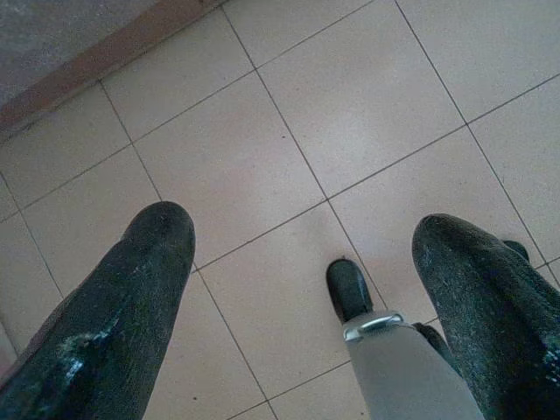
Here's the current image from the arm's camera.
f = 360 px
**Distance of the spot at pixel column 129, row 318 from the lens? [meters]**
approximately 0.063 meters

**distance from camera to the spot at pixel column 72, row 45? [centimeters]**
approximately 57.4 centimeters

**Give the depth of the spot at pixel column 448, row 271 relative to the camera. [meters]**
approximately 0.082 meters

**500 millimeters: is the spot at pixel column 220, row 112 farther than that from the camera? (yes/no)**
yes

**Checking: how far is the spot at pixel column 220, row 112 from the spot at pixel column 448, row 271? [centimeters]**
approximately 69.1 centimeters

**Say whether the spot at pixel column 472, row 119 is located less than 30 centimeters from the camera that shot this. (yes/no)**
no

